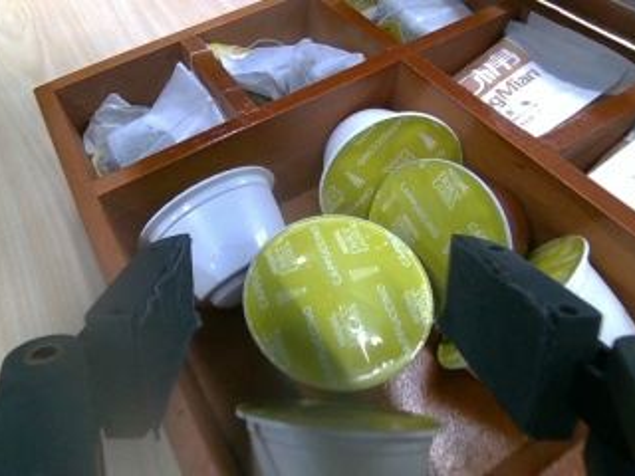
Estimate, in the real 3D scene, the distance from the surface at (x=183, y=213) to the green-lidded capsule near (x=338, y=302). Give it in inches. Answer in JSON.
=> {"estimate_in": 2.1}
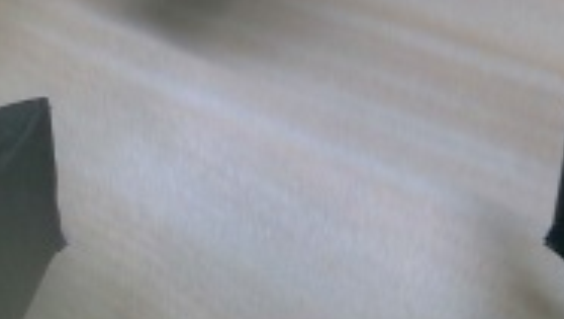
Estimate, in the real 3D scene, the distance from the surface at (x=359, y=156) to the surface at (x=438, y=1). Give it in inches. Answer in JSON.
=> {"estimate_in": 1.5}
